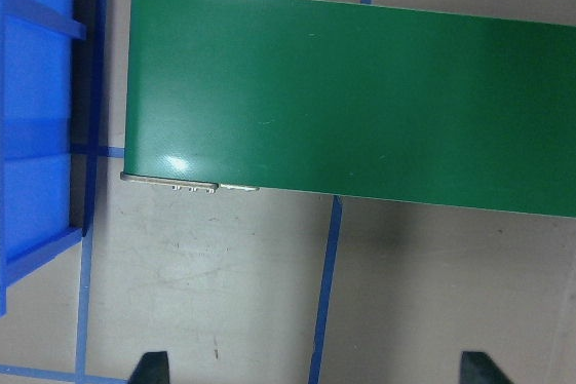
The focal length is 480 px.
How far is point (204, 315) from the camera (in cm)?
48.0
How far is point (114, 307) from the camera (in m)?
0.480
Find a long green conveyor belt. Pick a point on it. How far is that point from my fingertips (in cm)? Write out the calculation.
Where the fingertips would meet: at (318, 360), depth ≈ 16.0 cm
Long green conveyor belt: at (257, 90), depth ≈ 38.0 cm
Ahead = object depth - fingertip depth = 38.0 - 16.0 = 22.0 cm
Right of the fingertips ≈ -3.2 cm
Down from the fingertips ≈ -13.6 cm
Straight-line distance = √(ahead² + right² + down²) = √(22.0² + (-3.2)² + (-13.6)²) = 26.1 cm
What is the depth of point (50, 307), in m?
0.480
